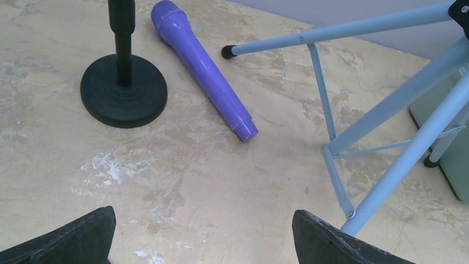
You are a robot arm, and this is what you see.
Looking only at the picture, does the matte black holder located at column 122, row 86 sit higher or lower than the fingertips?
Higher.
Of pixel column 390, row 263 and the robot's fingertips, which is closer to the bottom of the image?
Pixel column 390, row 263.
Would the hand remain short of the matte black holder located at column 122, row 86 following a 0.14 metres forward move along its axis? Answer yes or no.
Yes.
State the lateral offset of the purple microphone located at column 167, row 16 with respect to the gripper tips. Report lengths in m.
0.063 metres left.
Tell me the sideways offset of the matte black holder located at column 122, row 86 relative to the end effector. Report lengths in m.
0.113 metres left.
